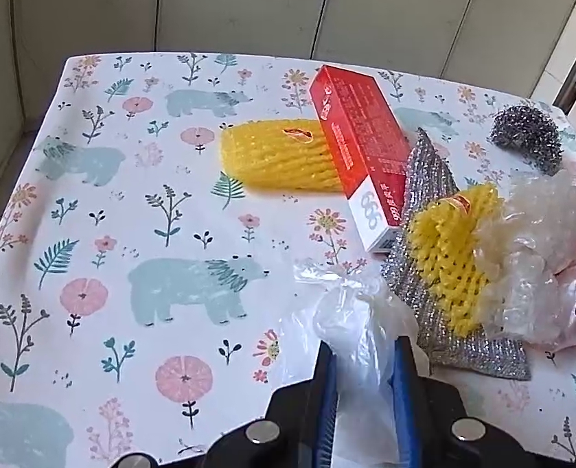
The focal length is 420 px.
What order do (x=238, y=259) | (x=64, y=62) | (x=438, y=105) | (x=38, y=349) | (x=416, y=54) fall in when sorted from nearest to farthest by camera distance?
(x=38, y=349) → (x=238, y=259) → (x=438, y=105) → (x=64, y=62) → (x=416, y=54)

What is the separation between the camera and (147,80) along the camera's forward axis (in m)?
0.312

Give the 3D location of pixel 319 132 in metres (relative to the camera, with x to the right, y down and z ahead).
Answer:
(0.019, -0.065, 0.267)

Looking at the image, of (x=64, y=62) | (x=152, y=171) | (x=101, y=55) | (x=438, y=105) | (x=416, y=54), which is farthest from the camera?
(x=416, y=54)

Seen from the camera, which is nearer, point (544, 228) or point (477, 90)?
point (544, 228)

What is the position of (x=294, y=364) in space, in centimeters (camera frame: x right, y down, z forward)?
(0.1, 4.2, 13.2)

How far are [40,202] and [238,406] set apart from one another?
156mm

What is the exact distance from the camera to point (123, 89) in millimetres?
301

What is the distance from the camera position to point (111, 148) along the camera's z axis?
0.254m

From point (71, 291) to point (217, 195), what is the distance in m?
0.099

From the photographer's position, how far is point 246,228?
0.731ft

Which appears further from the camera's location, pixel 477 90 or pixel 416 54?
pixel 416 54

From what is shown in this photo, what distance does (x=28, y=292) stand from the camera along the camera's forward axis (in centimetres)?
16.9

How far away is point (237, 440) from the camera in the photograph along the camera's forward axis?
7.6 centimetres

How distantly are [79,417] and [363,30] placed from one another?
42.20 inches

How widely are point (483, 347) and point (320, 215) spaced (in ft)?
0.371

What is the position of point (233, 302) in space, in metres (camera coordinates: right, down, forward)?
(-0.025, 0.030, 0.189)

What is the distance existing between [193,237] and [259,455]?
0.500ft

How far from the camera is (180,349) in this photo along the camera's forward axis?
0.168 metres

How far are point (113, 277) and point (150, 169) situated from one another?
3.23 inches

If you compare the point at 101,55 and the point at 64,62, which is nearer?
the point at 101,55

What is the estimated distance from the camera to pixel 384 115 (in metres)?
0.261

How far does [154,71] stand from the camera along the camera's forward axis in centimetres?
31.9
